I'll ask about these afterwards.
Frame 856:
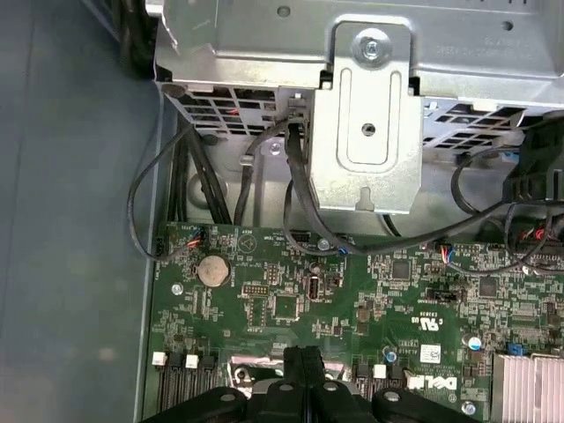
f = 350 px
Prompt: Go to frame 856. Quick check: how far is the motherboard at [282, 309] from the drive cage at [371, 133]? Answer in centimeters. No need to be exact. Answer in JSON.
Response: {"estimate_cm": 13}

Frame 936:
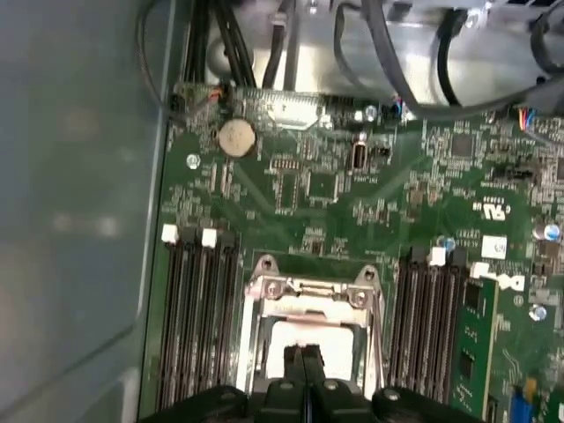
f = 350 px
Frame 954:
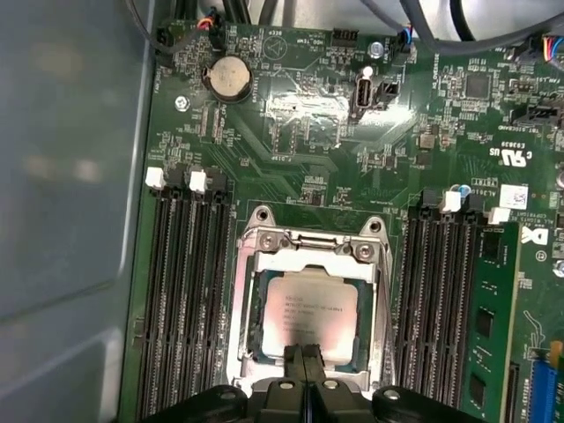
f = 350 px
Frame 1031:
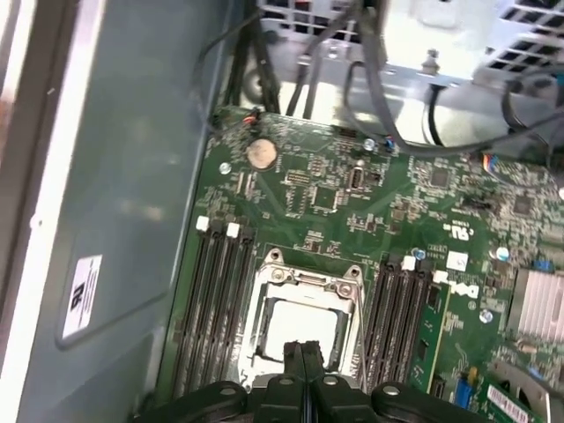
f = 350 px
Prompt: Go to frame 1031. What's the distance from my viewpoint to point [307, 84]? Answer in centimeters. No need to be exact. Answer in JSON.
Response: {"estimate_cm": 26}

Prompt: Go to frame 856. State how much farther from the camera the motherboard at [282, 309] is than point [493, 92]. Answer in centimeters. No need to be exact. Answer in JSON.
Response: {"estimate_cm": 7}

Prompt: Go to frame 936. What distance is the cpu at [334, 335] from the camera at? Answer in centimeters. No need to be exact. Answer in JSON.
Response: {"estimate_cm": 18}

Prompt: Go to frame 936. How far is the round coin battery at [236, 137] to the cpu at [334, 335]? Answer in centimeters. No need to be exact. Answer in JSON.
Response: {"estimate_cm": 12}

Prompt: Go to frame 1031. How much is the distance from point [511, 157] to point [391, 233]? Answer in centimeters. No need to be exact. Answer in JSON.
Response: {"estimate_cm": 10}

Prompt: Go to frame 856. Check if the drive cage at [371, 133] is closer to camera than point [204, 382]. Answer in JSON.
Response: {"estimate": true}

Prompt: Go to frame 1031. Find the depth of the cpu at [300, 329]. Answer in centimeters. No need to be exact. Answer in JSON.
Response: {"estimate_cm": 23}

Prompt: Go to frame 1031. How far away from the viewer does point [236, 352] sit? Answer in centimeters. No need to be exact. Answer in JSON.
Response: {"estimate_cm": 24}

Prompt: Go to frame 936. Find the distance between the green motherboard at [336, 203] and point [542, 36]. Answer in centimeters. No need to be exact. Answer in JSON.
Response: {"estimate_cm": 13}

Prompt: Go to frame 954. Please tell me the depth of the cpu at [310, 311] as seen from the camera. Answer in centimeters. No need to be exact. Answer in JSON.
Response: {"estimate_cm": 16}

